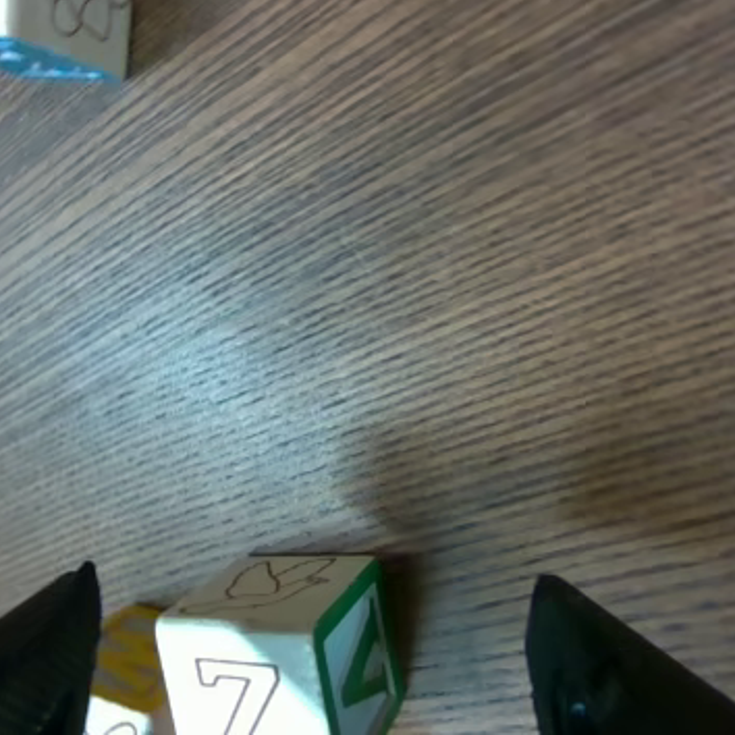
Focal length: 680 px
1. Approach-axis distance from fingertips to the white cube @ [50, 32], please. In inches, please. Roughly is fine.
The white cube @ [50, 32] is 2 in ahead.
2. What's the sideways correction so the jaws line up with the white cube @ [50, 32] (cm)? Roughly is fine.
I'd say 5 cm to the left.
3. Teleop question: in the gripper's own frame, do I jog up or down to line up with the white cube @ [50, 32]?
You'd move up.
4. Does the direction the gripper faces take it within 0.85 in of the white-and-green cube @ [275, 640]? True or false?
True.
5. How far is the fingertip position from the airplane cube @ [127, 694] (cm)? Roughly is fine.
Around 5 cm to the airplane cube @ [127, 694].
